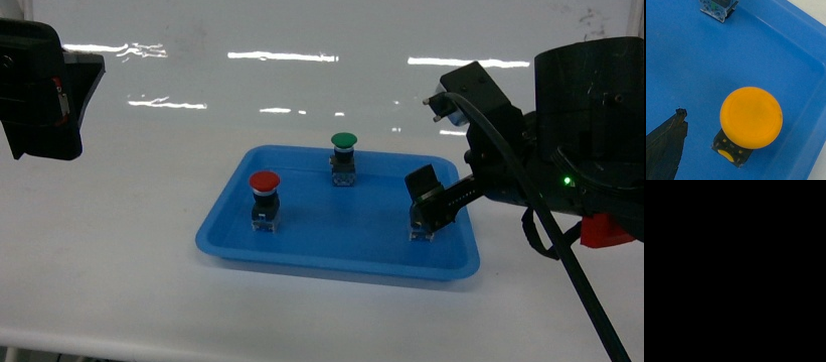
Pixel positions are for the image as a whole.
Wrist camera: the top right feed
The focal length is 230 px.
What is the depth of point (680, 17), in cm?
25.9
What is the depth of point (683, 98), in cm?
21.1
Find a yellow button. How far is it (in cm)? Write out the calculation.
Pixel: (750, 122)
Endpoints: (722, 103), (780, 132)
Span in pixels = √((780 - 722)² + (132 - 103)²) = 65 px
Real span ≈ 3.8 cm
Distance = focal length × real span / span in pixels = 230 × 3.8 / 65 = 13.4 cm
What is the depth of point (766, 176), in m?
0.19
